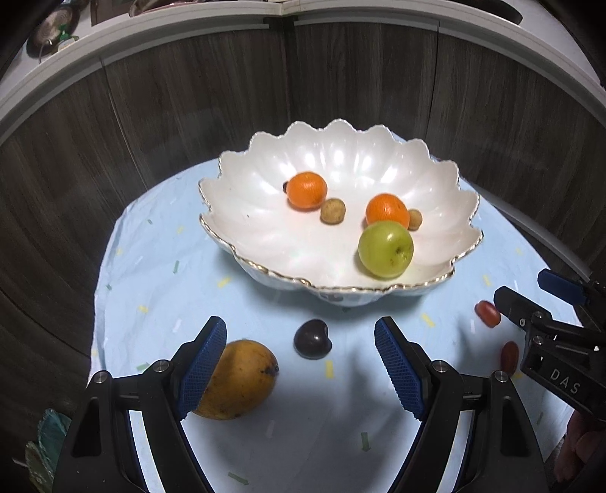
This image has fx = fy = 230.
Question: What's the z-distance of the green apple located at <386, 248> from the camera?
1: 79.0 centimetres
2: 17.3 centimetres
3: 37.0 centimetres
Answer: 2: 17.3 centimetres

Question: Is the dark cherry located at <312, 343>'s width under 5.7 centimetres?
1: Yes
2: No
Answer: 1: Yes

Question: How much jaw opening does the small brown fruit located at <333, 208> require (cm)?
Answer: 2.6 centimetres.

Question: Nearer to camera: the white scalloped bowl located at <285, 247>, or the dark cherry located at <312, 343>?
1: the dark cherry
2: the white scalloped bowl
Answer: 1: the dark cherry

